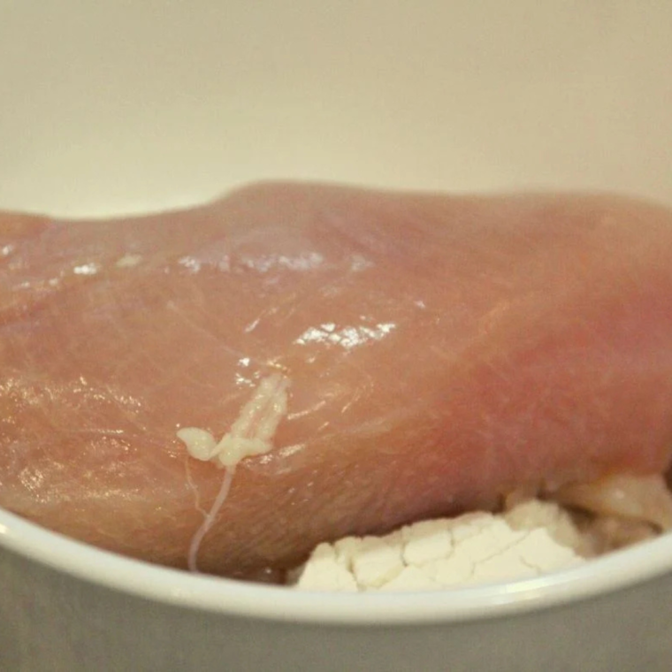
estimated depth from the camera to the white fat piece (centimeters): 24
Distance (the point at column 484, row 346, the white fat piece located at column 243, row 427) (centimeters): 5
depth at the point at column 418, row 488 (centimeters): 25
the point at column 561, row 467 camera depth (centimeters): 26
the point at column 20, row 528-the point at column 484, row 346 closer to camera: point at column 20, row 528
